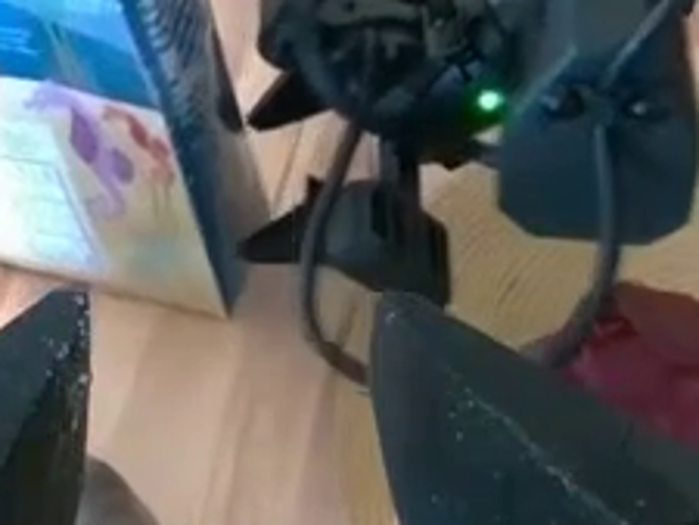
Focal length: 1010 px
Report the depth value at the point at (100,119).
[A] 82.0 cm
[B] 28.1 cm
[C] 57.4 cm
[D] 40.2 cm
D

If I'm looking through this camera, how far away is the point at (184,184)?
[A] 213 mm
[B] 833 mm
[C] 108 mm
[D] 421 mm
D

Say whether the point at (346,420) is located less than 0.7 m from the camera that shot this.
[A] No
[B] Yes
B

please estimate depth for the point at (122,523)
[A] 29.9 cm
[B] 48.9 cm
A

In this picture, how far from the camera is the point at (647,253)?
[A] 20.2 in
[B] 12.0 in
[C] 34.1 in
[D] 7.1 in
A

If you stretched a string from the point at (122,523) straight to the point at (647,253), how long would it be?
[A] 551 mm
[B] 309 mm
B

